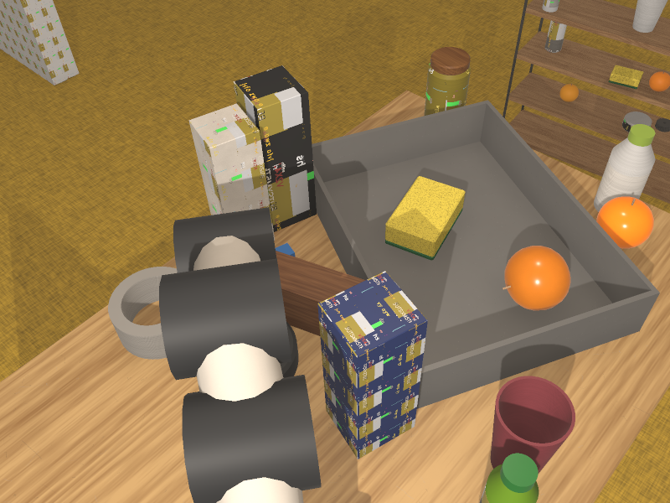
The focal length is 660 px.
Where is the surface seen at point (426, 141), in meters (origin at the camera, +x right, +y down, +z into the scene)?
(0.140, -0.168, 1.013)

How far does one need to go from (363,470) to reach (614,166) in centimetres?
52.0

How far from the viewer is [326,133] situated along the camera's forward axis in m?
2.489

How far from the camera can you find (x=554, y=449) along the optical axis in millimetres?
613

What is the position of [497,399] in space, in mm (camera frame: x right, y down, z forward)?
(154, 140, 629)

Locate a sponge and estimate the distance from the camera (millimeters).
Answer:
[425,217], 890 millimeters

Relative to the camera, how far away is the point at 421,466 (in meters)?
0.700

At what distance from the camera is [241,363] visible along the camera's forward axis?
49.3cm

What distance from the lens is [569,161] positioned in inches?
91.61

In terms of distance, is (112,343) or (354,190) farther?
(354,190)

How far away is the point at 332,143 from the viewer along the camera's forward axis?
3.124ft

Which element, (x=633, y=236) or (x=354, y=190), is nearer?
(x=633, y=236)

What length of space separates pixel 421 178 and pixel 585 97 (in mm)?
1603

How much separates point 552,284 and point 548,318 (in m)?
0.065

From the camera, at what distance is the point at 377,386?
24.31 inches

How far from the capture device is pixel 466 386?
0.748m

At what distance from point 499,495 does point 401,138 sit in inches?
22.14

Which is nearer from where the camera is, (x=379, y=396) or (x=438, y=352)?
(x=379, y=396)

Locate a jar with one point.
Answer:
(447, 80)

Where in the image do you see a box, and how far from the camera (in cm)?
(282, 142), 83.4 cm
